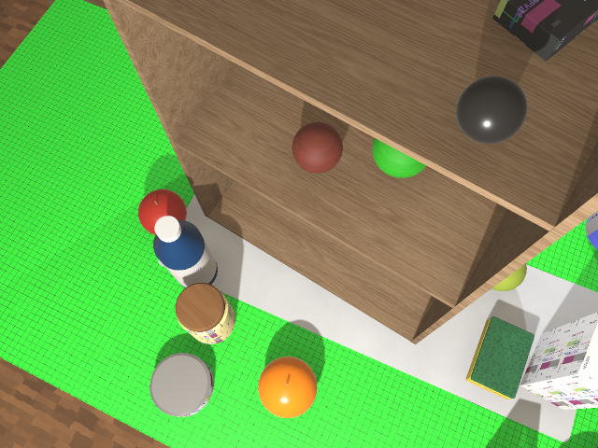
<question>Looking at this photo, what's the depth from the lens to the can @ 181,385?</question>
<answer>Depth: 0.731 metres.</answer>
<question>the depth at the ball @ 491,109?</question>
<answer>It's about 0.319 metres away.</answer>
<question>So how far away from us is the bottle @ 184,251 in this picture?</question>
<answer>Depth: 0.675 metres.</answer>
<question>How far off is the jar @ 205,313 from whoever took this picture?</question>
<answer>It's 0.691 metres away.</answer>
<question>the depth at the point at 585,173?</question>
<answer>Around 0.336 metres.</answer>
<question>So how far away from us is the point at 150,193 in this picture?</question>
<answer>Its depth is about 0.807 metres.</answer>
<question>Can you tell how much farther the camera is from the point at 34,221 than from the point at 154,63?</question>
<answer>Around 0.343 metres, I think.</answer>
